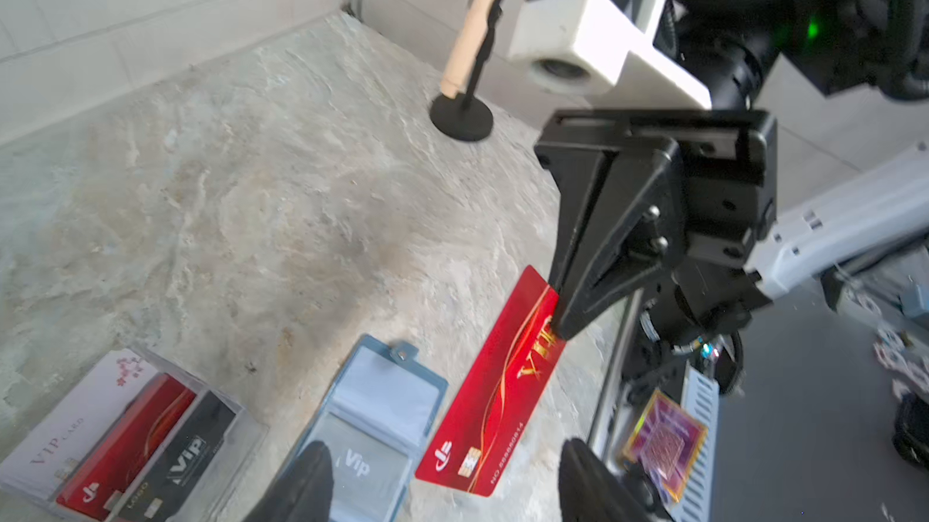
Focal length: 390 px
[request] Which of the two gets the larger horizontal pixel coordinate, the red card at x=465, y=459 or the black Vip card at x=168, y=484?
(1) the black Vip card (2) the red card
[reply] 2
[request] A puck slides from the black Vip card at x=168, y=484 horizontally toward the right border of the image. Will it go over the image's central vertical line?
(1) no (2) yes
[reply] 2
